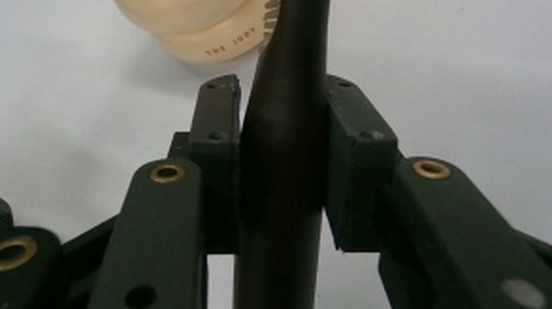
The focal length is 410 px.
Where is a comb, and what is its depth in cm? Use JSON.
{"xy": [283, 136], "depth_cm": 8.8}
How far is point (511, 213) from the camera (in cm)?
15.6
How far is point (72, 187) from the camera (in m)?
0.27
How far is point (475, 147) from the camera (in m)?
0.17
